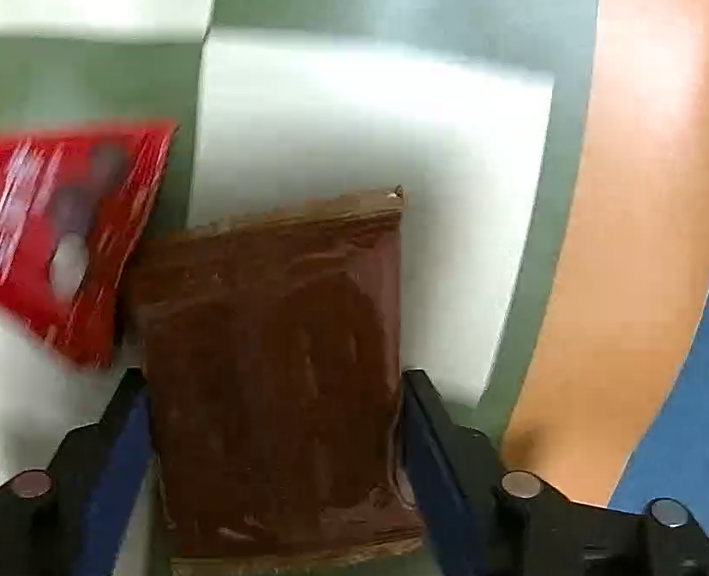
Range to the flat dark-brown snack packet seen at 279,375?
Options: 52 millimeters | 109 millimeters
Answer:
109 millimeters
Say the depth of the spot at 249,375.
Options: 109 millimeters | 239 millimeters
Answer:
109 millimeters
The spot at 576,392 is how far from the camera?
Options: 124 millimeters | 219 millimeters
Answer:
124 millimeters
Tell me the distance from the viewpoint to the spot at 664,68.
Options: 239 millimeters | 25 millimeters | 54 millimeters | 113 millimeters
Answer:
113 millimeters
